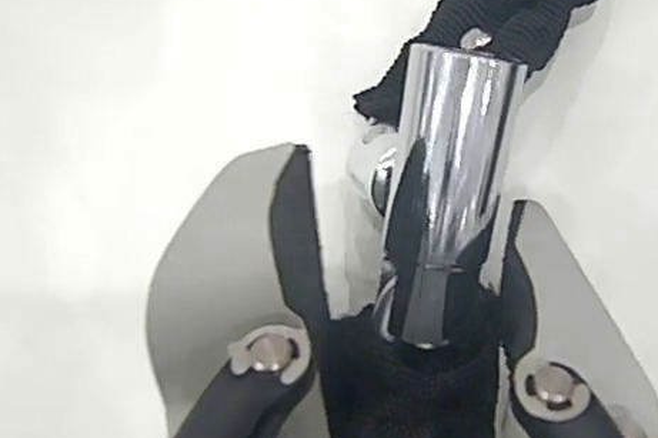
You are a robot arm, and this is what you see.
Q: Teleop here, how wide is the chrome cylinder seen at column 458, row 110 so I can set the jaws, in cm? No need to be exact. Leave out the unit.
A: 2
